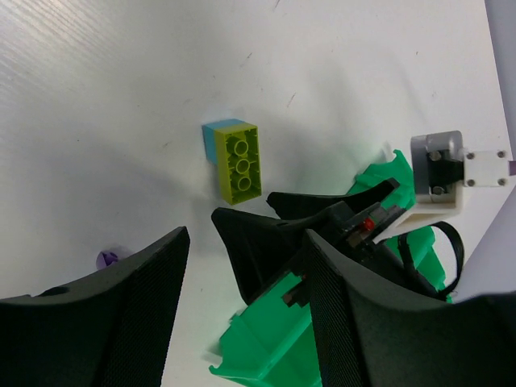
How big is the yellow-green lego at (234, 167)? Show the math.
Physical size ~ 7.2 cm
Endpoints: (228, 120), (240, 202)
Size in the image = sqrt((240 - 228)**2 + (202 - 120)**2) = 83 px
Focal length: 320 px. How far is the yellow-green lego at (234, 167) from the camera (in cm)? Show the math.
Depth = focal length * physical size / size in the image = 320 * 7.2 / 83 = 27.8 cm
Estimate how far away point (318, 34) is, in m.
0.31
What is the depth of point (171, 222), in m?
0.29
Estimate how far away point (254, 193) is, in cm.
28.2
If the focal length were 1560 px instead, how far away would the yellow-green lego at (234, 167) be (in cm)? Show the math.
Depth = focal length * physical size / size in the image = 1560 * 7.2 / 83 = 135.3 cm
